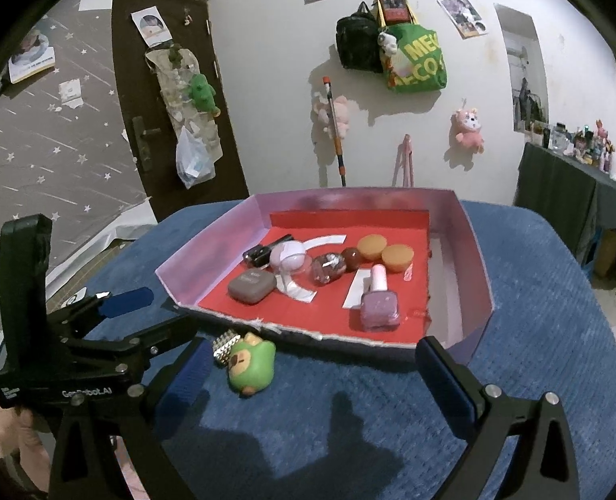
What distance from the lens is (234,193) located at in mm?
1506

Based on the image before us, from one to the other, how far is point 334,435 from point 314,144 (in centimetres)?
145.7

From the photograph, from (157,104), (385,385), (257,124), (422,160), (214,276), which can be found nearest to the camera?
(385,385)

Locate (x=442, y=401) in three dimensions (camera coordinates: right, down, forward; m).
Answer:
(0.052, 0.057, 0.070)

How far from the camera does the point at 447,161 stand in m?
1.190

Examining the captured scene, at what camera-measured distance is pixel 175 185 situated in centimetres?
102.0

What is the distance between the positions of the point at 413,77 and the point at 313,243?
110.4 centimetres

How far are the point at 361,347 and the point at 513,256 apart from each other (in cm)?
25.7

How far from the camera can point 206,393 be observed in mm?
177

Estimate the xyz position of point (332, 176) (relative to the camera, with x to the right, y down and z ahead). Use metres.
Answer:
(0.146, -0.453, 1.464)

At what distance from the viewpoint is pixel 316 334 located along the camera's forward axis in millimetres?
168

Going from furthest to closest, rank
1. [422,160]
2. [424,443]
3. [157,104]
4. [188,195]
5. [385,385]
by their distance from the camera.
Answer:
[422,160] → [188,195] → [157,104] → [385,385] → [424,443]

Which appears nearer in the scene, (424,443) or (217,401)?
(424,443)

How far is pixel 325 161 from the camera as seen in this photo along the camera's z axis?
1.418m

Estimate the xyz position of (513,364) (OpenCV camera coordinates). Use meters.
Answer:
(0.171, 0.091, 0.134)

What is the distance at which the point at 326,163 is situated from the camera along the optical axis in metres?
1.425

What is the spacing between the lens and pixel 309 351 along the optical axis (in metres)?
0.199

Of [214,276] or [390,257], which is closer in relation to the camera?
[390,257]

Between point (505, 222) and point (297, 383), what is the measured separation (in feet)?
1.322

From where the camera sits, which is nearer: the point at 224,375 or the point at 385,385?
the point at 385,385

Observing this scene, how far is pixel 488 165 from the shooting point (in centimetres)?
110.0

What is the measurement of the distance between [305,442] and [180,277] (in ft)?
0.777

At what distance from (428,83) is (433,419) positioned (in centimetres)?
131.3
